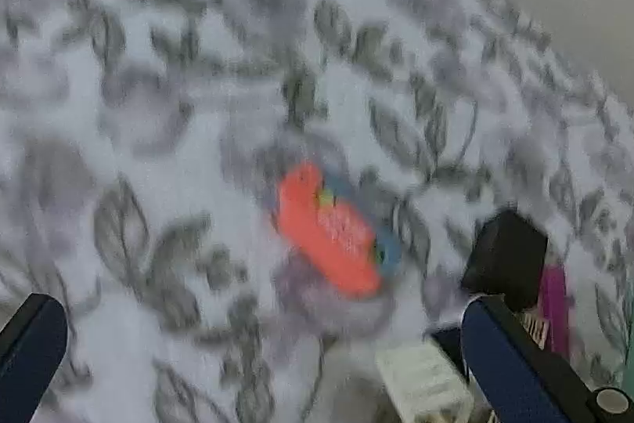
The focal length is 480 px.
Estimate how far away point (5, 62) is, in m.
0.245
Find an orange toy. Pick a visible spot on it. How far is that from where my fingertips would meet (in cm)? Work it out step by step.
Where the fingertips would meet: at (259, 288), depth: about 13.1 cm
Orange toy: at (330, 233), depth: about 22.3 cm
Ahead = object depth - fingertip depth = 22.3 - 13.1 = 9.2 cm
Right of the fingertips: about 3.3 cm
Down from the fingertips: about -0.2 cm
Distance = sqrt(ahead^2 + right^2 + down^2) = sqrt(9.2^2 + 3.3^2 + (-0.2)^2) = 9.8 cm
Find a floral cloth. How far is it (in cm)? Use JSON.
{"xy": [29, 95], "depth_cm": 24.0}
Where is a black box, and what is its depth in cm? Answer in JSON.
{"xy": [506, 260], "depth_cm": 23.2}
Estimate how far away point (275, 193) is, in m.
0.249
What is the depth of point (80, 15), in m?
0.271
